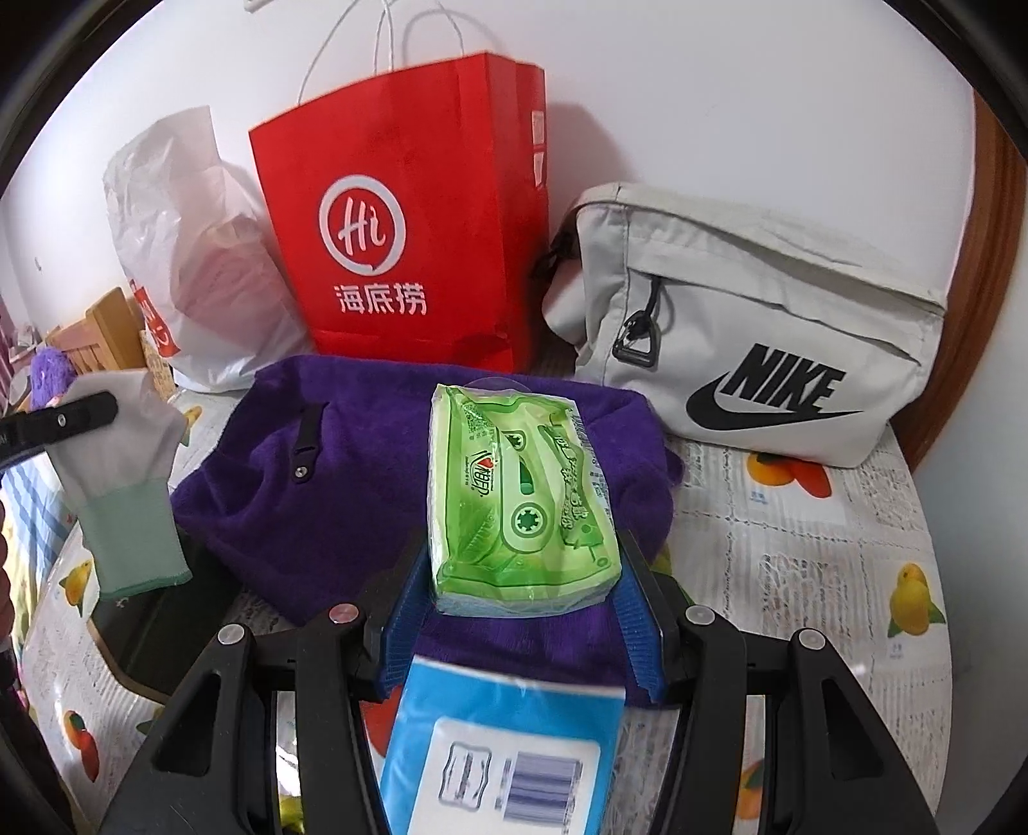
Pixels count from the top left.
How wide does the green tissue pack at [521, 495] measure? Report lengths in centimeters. The span of the green tissue pack at [521, 495] from edge to edge is 5.1 cm.
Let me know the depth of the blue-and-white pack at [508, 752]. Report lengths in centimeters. Relative to the camera, the blue-and-white pack at [508, 752] sits at a depth of 11.2 cm.
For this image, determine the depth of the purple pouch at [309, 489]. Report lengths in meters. The range from the camera to the purple pouch at [309, 489] is 0.271 m.
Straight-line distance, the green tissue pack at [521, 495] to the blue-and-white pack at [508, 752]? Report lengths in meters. The Euclidean distance from the green tissue pack at [521, 495] to the blue-and-white pack at [508, 752] measures 0.101 m.
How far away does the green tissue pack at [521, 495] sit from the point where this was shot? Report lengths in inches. From where the picture was taken, the green tissue pack at [521, 495] is about 4.2 in away.
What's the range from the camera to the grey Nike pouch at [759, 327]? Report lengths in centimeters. The depth of the grey Nike pouch at [759, 327] is 21.9 cm.
